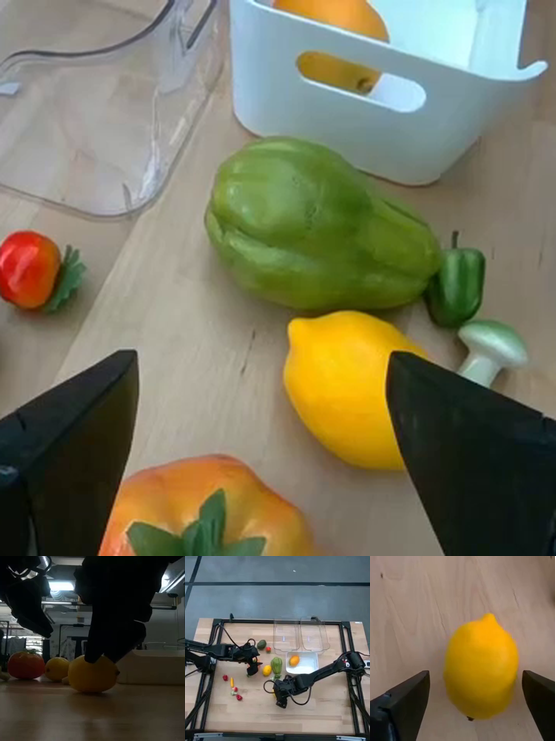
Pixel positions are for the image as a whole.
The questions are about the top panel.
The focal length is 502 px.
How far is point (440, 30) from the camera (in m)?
0.321
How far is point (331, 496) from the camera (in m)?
0.199
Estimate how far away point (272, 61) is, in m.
0.223
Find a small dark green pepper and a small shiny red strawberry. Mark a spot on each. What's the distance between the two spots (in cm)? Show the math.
Small dark green pepper: pixel (457, 284), depth ≈ 21.9 cm
Small shiny red strawberry: pixel (27, 269), depth ≈ 20.5 cm
Difference in the image plane ≈ 18.4 cm
Depth difference = 21.9 − 20.5 = 1.4 cm
Distance = √(difference in the image plane² + depth difference²) = √(18.4² + 1.4²) = 18.5 cm
